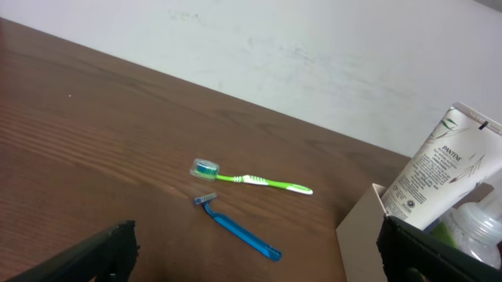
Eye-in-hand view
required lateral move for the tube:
Right
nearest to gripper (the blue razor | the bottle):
The blue razor
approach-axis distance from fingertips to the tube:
12.8 centimeters
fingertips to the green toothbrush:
25.3 centimeters
